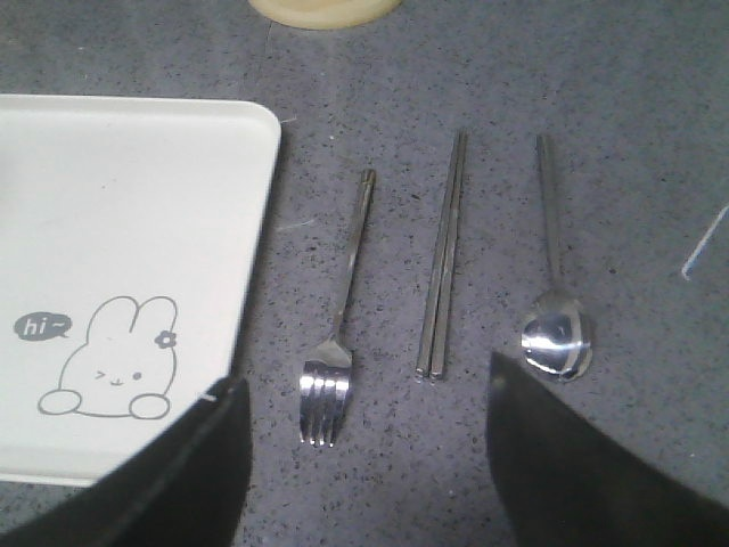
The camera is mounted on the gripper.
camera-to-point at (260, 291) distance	33 cm
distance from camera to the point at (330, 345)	30 cm
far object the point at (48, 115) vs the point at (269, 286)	the point at (48, 115)
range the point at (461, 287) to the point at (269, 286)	11 cm
